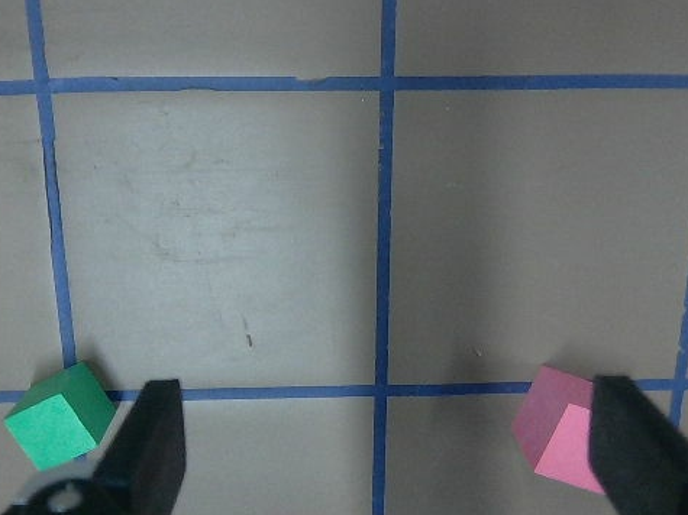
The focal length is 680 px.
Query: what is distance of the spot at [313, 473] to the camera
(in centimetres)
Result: Approximately 56.1 centimetres
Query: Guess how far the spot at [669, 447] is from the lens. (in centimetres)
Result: Approximately 11.4 centimetres
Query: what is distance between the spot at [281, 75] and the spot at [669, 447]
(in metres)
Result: Approximately 0.398 metres
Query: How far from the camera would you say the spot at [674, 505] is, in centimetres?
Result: Approximately 11.0 centimetres
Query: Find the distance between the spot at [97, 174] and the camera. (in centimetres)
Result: Approximately 48.0 centimetres
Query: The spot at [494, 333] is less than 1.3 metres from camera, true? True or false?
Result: True
